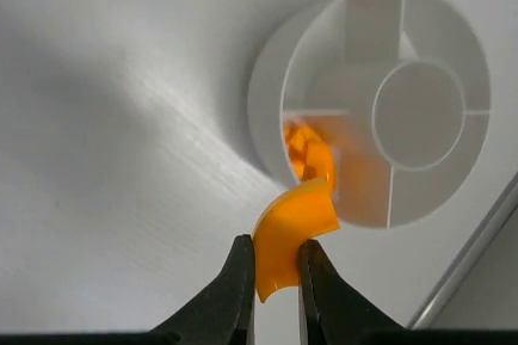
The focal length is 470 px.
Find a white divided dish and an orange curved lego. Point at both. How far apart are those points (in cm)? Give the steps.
White divided dish: at (381, 67), depth ≈ 26.6 cm
Orange curved lego: at (301, 214), depth ≈ 14.0 cm
Offset in the image plane ≈ 8.8 cm
Depth offset = 26.6 - 14.0 = 12.6 cm
Distance = √(offset in the image plane² + depth offset²) = √(8.8² + 12.6²) = 15.4 cm
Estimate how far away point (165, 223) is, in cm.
34.1
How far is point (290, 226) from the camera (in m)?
0.14
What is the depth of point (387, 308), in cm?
43.2
